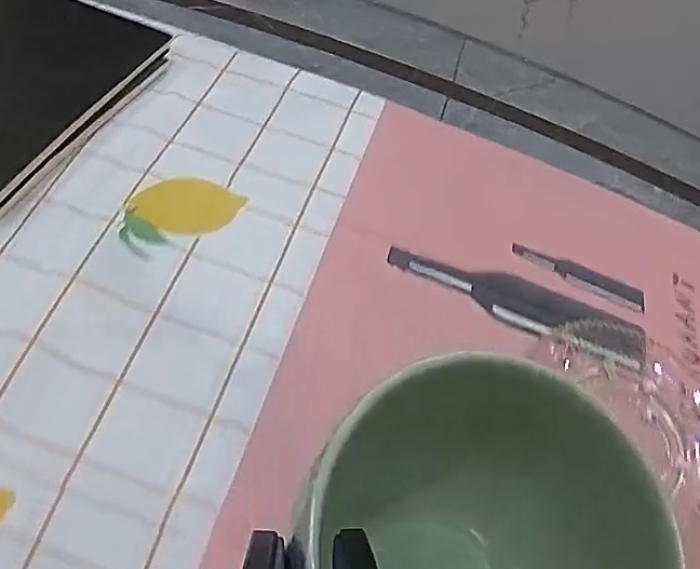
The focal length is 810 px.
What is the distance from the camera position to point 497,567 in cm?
19.2

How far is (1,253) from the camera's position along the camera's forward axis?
0.413 meters

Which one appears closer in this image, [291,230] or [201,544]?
[201,544]

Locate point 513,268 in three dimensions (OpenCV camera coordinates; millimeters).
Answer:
(104, -11, 508)

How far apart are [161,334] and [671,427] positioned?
0.299m

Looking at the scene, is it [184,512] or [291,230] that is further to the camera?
[291,230]

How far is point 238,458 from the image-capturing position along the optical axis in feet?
1.216

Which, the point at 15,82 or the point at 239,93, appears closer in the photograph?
the point at 15,82

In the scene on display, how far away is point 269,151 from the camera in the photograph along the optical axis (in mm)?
522

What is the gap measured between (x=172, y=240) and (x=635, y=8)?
1.256m

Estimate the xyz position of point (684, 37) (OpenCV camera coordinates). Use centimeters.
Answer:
(64.3, -48.6, 141.3)

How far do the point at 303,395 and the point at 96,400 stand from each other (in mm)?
103

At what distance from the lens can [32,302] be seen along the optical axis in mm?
397

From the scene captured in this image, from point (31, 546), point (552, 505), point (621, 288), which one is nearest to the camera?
point (552, 505)

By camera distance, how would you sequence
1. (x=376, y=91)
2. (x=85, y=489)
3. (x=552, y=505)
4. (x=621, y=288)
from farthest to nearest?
(x=376, y=91)
(x=621, y=288)
(x=85, y=489)
(x=552, y=505)

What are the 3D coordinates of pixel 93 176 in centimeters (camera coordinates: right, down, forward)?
(-15.4, -6.7, 46.8)

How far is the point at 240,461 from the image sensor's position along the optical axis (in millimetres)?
370

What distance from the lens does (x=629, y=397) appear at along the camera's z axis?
18.04 inches

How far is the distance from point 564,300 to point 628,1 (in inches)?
44.28

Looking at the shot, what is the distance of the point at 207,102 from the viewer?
54.6 cm

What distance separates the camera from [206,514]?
0.347 metres

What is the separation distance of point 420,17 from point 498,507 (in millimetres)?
1468

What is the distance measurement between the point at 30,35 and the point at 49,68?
0.139ft
